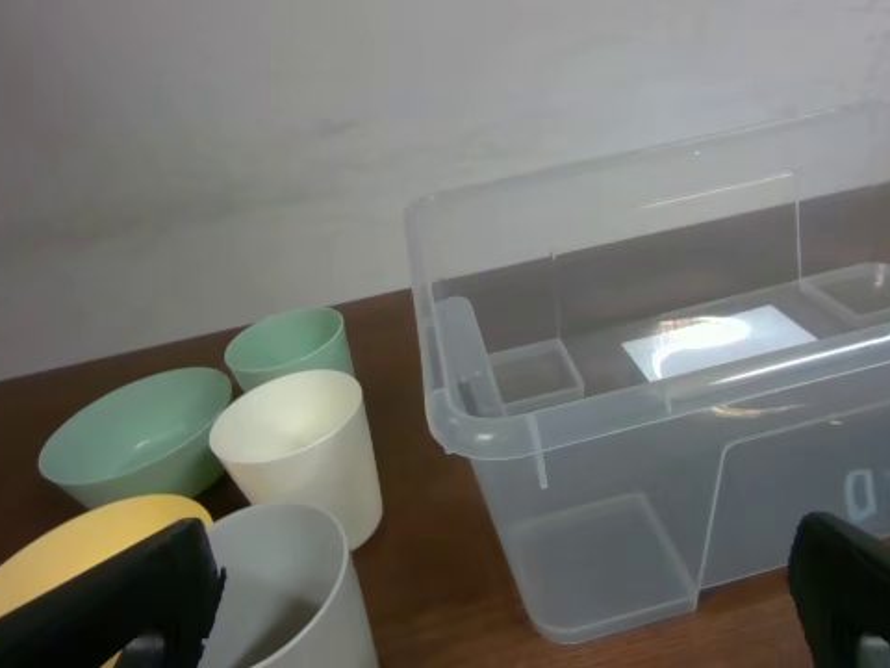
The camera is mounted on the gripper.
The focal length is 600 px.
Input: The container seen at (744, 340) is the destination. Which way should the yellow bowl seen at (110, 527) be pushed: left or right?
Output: right
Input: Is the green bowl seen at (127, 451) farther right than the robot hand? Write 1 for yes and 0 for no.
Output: 0
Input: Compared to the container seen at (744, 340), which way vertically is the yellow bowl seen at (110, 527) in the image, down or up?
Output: down
